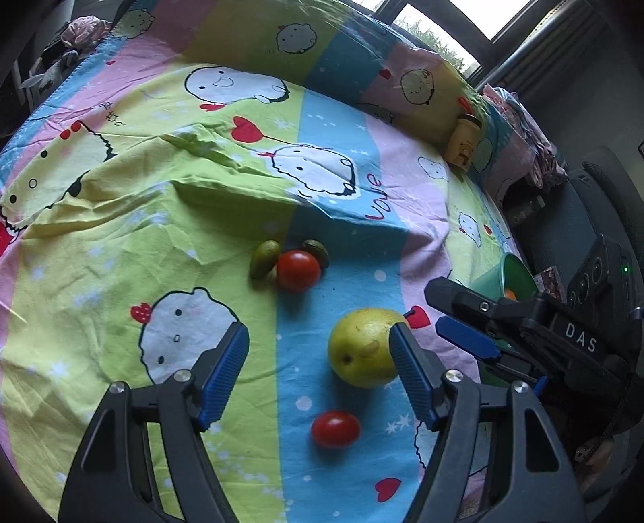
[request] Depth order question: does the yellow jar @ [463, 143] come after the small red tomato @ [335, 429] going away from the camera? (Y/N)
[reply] Y
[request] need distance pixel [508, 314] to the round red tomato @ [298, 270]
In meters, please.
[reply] It comes to 0.13 meters.
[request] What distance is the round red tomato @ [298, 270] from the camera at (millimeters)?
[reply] It's about 173 millimeters away.
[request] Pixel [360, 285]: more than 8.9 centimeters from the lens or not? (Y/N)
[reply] Y
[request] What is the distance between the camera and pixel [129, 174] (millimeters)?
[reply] Close to 148 millimeters.
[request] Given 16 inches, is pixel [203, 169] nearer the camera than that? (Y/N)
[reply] Y
